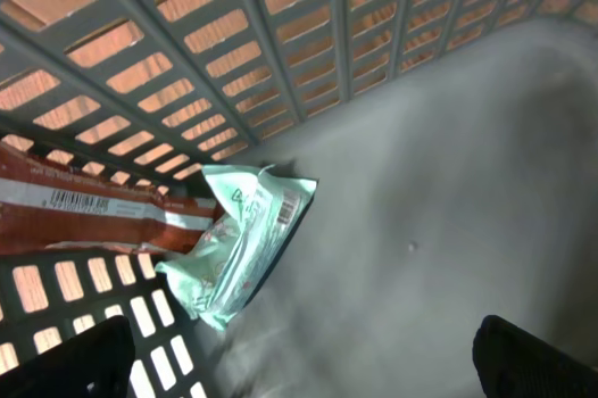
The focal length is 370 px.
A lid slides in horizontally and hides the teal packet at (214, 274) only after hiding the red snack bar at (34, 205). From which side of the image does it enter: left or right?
Left
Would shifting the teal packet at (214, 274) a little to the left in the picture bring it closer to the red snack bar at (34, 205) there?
Yes
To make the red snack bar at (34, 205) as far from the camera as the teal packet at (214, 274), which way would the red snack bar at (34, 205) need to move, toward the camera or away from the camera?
Away from the camera
